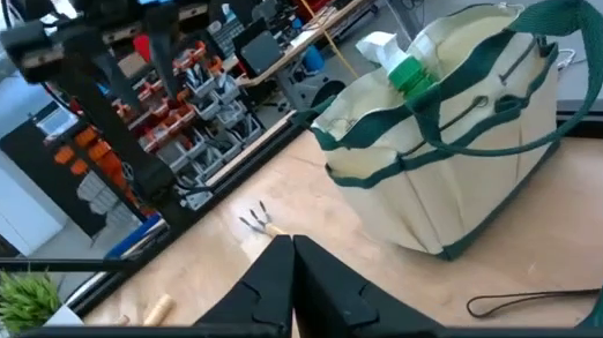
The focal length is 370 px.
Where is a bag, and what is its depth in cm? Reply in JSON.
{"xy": [458, 137], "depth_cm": 26.8}
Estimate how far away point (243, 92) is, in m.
2.43
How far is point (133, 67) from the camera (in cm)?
222.5
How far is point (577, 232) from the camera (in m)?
0.27
